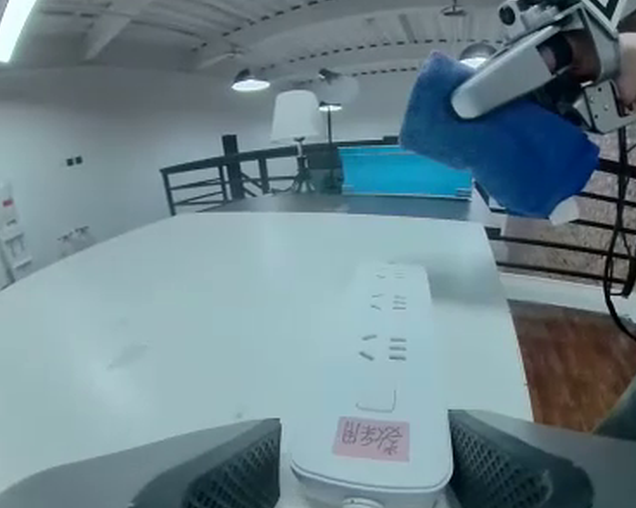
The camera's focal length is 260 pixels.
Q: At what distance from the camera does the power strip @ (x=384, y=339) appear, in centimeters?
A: 10.7 centimeters
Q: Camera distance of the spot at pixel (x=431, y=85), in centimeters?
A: 16.6 centimeters
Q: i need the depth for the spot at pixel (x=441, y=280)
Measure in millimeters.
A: 229 millimeters
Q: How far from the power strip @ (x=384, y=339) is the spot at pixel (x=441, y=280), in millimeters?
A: 151 millimeters
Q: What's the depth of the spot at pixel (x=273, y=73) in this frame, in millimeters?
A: 4356 millimeters
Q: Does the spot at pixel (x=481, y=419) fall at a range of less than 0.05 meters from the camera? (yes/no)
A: no
